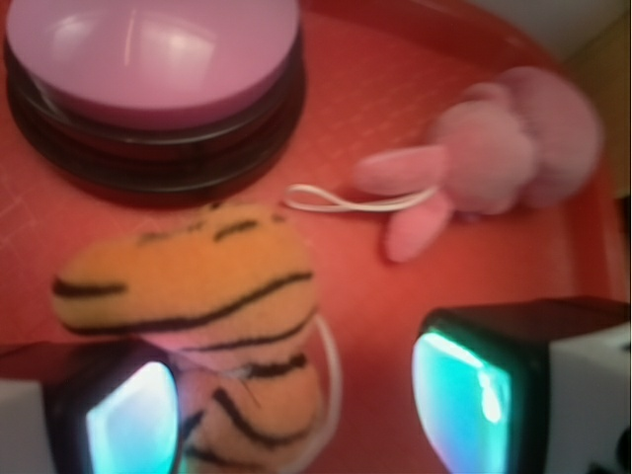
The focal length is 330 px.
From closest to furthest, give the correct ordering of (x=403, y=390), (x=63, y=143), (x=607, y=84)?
(x=63, y=143)
(x=403, y=390)
(x=607, y=84)

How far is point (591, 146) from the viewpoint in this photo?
0.097 m

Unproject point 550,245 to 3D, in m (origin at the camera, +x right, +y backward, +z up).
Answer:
(0.110, -0.136, -0.002)

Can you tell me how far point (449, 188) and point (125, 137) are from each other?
9.2 centimetres

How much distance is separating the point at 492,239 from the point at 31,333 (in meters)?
0.157

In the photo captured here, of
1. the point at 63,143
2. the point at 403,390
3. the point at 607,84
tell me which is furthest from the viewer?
the point at 607,84

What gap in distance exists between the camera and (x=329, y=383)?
3.84 inches

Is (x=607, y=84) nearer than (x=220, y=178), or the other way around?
(x=220, y=178)

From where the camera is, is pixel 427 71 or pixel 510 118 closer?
pixel 510 118

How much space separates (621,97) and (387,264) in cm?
12.8

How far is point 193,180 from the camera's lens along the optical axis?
0.092 meters

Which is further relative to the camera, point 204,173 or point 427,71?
point 427,71

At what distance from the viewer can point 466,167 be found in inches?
3.74

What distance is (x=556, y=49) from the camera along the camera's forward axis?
141 millimetres

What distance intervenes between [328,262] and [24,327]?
87 mm

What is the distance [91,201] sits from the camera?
91mm

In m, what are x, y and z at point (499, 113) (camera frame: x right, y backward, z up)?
(0.060, -0.094, 0.039)

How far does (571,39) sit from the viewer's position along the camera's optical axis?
0.135 metres

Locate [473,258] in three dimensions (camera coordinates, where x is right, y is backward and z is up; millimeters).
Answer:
(66, -123, -6)

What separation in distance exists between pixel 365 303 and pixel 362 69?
0.303 feet

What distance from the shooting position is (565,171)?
0.099 m

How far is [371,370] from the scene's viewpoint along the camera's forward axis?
0.334ft

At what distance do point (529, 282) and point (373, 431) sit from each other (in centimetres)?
8.7
